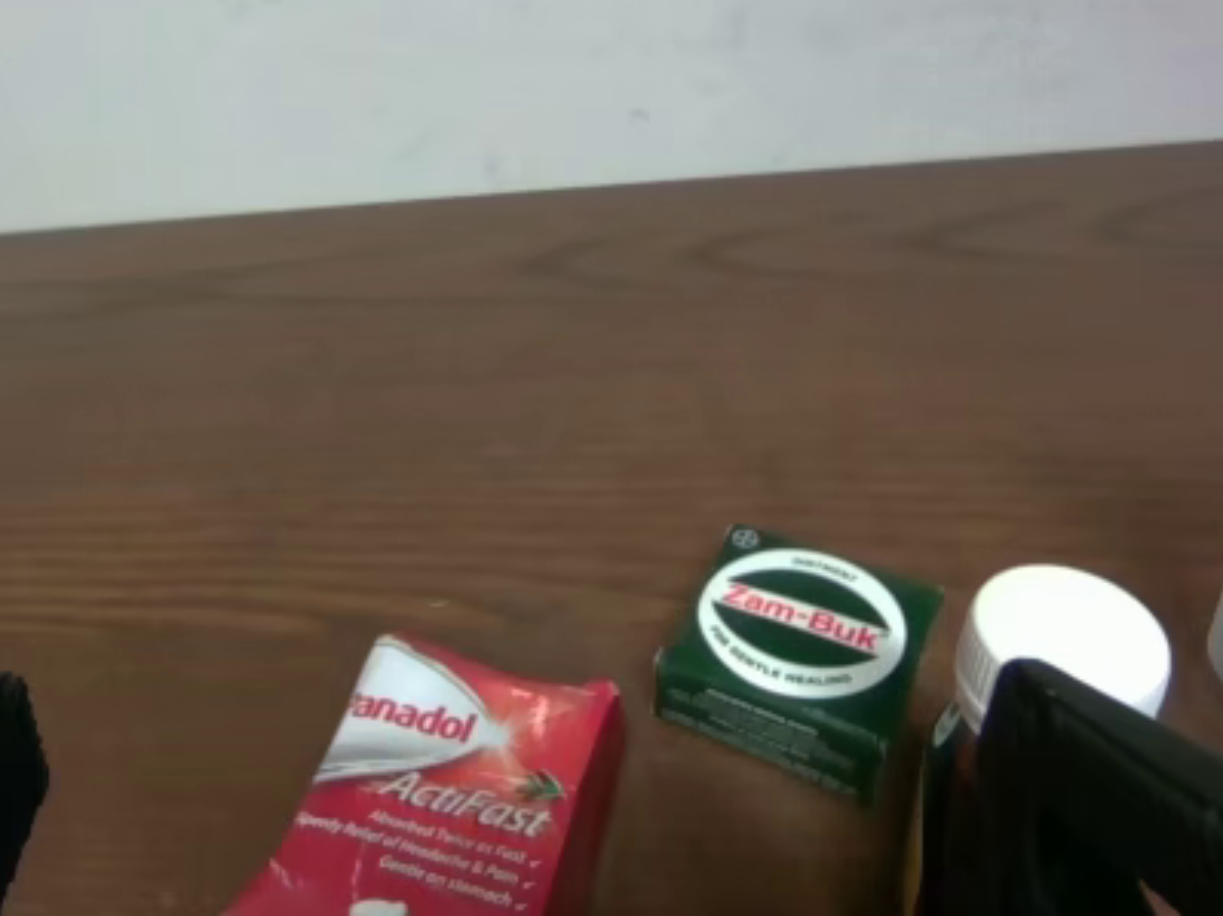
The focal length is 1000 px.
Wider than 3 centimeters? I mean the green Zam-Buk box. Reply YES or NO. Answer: YES
